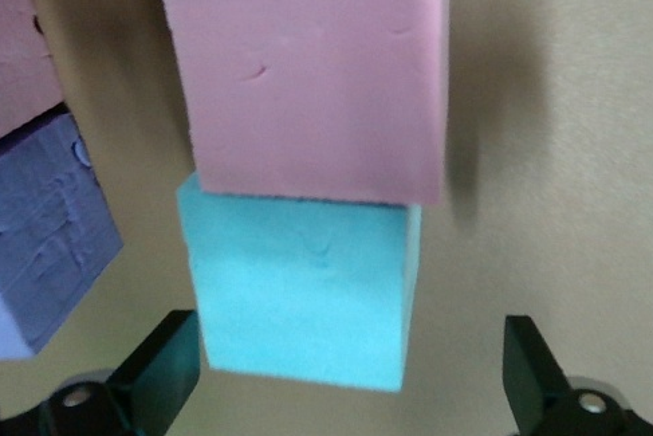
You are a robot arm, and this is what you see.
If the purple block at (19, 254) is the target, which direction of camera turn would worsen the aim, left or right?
right
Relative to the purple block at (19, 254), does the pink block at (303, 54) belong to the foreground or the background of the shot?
the foreground
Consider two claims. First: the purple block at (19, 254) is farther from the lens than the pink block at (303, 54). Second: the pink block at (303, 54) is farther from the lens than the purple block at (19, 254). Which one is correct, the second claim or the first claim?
the first claim
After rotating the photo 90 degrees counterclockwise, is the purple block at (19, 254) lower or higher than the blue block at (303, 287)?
lower
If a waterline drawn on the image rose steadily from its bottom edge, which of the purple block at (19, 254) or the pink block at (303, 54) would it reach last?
the pink block
